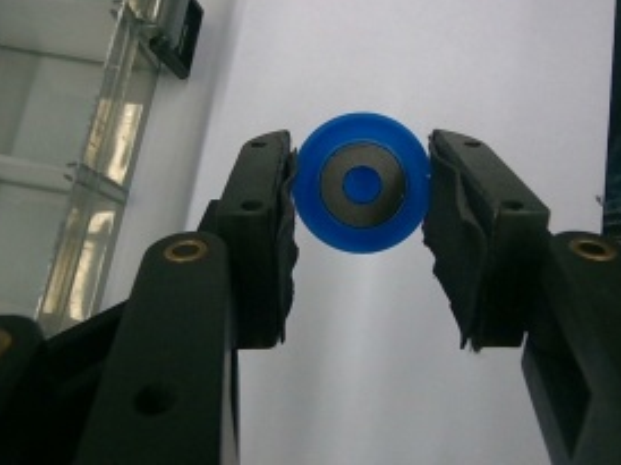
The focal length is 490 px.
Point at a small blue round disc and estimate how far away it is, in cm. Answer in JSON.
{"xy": [359, 191], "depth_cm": 9.5}
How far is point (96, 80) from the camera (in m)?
0.18
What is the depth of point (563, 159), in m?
0.18
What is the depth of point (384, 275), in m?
0.17
